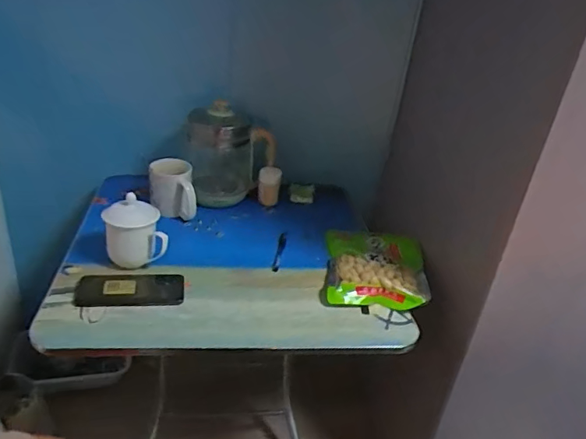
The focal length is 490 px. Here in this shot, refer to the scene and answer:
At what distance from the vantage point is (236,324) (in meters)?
0.756

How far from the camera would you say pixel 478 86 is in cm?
102.4

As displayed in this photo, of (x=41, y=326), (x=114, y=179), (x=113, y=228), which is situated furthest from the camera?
(x=114, y=179)

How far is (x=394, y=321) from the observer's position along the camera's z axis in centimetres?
81.4

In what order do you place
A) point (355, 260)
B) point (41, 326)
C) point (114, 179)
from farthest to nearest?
1. point (114, 179)
2. point (355, 260)
3. point (41, 326)

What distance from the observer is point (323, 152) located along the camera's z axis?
1.172 m

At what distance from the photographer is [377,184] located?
4.312 feet

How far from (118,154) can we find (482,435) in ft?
2.984

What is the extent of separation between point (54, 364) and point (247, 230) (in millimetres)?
609

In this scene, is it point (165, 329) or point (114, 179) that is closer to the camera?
point (165, 329)

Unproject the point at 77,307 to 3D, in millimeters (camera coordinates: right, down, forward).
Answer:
(-322, 131, 739)

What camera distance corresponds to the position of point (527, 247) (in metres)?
0.769

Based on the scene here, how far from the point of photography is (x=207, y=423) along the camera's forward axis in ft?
3.676

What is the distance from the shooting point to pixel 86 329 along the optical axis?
70.6 cm

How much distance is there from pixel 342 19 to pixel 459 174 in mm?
660

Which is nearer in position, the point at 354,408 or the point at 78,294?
the point at 78,294

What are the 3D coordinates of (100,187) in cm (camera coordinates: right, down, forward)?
(-42.4, -7.1, 109.0)

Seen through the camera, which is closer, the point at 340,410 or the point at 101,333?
the point at 101,333

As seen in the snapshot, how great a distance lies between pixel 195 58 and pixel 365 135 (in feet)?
1.450

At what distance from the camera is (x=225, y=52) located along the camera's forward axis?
0.801 metres

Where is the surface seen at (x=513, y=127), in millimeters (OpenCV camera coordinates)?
(489, -205, 1096)

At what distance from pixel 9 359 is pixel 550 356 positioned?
1.182 m

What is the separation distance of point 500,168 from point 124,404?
1047 millimetres
